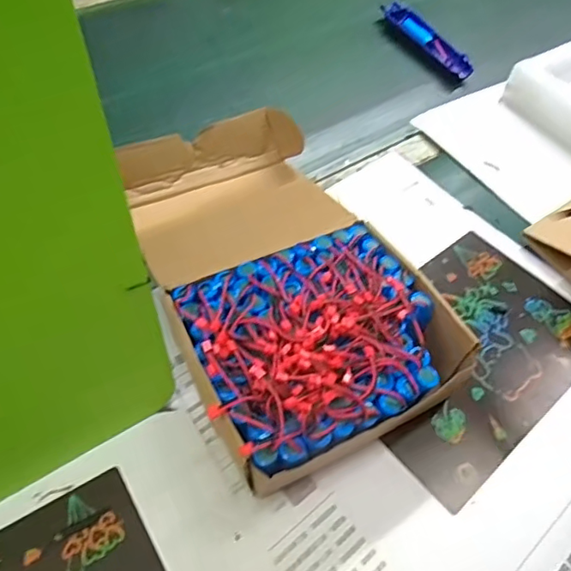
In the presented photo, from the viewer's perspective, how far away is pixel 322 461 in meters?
0.36

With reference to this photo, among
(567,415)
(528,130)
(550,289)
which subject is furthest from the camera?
(528,130)

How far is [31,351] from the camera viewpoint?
2.080 ft

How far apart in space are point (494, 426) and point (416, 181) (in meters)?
0.25

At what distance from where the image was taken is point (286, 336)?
0.34 metres

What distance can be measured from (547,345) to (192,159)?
1.091ft

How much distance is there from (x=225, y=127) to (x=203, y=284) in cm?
18.7

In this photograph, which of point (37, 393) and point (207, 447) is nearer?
point (207, 447)

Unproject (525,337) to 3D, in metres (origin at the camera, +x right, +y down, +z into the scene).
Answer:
(0.188, 0.041, 0.432)

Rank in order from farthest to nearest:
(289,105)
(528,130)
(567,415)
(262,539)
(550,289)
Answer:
(289,105) > (528,130) > (550,289) > (567,415) > (262,539)

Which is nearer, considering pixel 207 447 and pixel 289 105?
pixel 207 447

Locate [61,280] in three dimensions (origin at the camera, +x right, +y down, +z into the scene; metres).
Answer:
(-0.280, -0.006, 0.686)

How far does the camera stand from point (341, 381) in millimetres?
319

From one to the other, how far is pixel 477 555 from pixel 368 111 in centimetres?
49.2

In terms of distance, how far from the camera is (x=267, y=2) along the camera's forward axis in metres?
0.74

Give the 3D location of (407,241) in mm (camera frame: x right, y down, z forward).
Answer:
(109, -39, 490)

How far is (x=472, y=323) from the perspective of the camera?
1.425 feet

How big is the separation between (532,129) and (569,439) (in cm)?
36.2

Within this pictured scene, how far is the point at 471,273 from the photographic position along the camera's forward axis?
18.46 inches

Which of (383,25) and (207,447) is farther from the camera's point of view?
(383,25)

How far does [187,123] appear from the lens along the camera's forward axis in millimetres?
608

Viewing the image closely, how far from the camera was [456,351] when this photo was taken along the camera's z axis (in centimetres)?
37.6

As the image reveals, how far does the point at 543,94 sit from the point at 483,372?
1.105 ft
